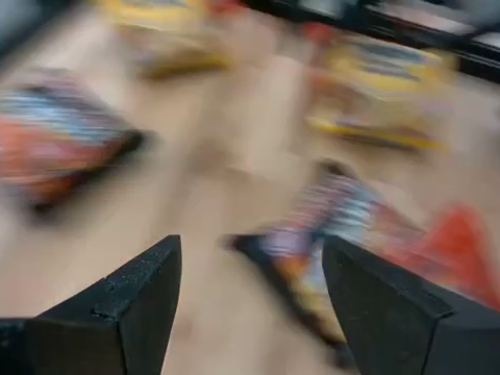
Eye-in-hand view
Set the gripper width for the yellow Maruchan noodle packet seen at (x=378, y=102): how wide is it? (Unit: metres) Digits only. 0.140
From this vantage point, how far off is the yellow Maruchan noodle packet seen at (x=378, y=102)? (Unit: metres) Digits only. 0.356
